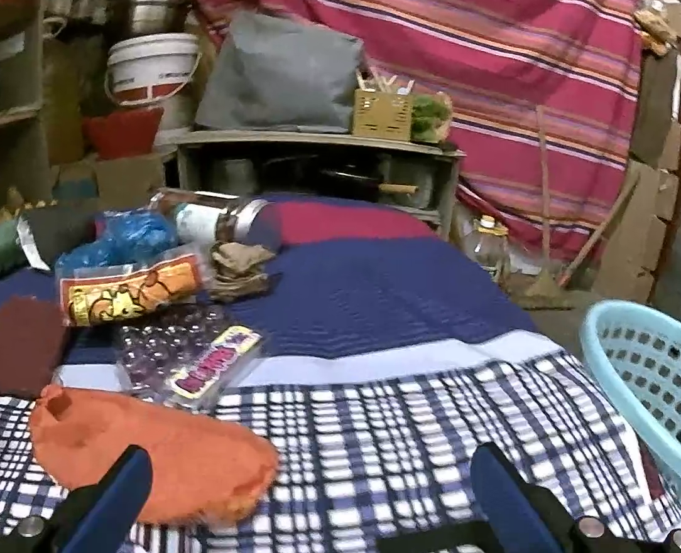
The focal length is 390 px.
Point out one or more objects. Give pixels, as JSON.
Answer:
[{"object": "orange cloth", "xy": [157, 454]}]

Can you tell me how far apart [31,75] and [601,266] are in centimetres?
226.4

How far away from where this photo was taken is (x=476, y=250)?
4.198ft

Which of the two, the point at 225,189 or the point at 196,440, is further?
the point at 225,189

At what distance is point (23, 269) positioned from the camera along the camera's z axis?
32.4cm

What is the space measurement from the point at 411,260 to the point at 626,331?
0.788 ft

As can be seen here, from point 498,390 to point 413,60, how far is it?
1.303m

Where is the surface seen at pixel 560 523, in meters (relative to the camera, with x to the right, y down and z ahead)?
(0.050, 0.051, 0.062)

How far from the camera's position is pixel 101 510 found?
6.2cm

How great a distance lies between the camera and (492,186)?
1418 millimetres

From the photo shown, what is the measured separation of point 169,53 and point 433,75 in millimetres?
874

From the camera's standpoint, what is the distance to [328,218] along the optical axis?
0.439m

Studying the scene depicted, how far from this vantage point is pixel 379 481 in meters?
0.151

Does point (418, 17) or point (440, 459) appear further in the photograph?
point (418, 17)

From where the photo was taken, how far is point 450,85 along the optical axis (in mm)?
1248

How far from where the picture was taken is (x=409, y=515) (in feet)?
0.447

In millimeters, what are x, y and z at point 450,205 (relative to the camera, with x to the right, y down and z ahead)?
(304, -201, 1033)

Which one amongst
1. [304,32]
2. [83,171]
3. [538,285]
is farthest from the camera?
[538,285]
